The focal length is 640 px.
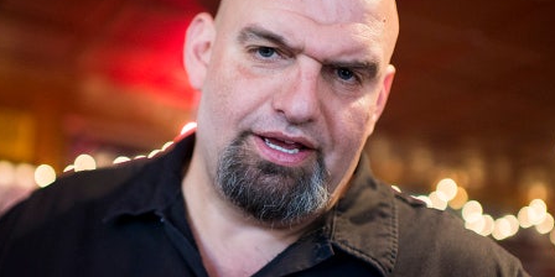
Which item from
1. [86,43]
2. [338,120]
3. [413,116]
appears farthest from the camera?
[413,116]

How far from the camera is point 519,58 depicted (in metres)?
4.42

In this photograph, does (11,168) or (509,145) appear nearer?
(11,168)

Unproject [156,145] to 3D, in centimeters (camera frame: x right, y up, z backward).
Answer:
(-117, -7, -622)

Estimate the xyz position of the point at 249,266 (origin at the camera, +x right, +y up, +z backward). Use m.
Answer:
(-0.06, -0.28, -1.37)

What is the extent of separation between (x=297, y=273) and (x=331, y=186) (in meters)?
0.19

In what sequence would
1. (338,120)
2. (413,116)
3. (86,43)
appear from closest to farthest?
(338,120), (86,43), (413,116)

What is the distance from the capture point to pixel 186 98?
603 cm

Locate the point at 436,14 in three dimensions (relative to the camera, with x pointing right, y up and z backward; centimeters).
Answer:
(92, 72, -370)

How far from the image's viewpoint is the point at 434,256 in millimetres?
1297

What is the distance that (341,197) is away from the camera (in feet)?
4.62

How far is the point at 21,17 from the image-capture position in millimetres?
4517

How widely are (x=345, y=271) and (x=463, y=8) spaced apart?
276cm

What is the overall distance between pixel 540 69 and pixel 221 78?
385 centimetres

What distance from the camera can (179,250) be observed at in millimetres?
1319

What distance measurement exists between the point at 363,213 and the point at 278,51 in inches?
15.9

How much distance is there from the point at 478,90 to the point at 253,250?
167 inches

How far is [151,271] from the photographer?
130cm

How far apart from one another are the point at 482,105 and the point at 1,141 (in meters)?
4.10

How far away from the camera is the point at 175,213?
1.39 metres

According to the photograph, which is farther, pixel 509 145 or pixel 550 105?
pixel 509 145

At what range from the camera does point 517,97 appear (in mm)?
5257

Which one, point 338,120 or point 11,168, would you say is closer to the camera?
point 338,120
